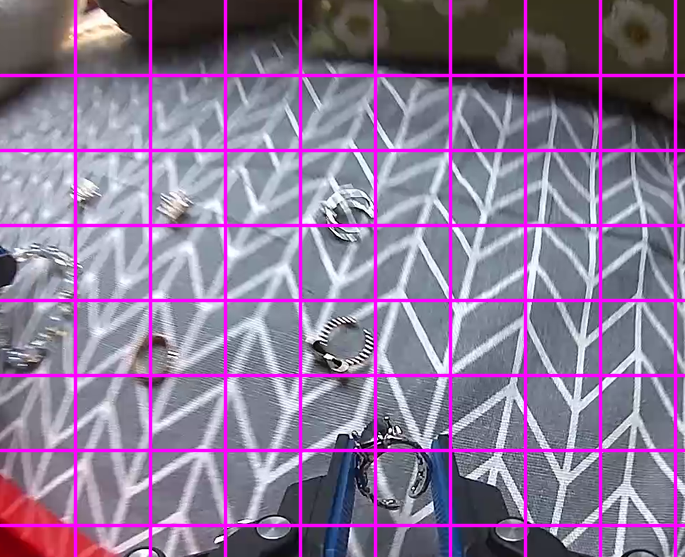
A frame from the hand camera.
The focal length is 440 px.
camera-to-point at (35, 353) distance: 19.5 cm
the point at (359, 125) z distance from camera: 24.4 cm
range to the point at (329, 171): 22.9 cm
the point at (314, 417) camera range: 16.1 cm
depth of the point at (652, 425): 13.8 cm
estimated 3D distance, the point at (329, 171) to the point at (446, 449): 16.3 cm
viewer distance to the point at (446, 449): 10.6 cm
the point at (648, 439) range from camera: 13.5 cm
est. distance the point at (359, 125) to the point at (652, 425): 21.6 cm
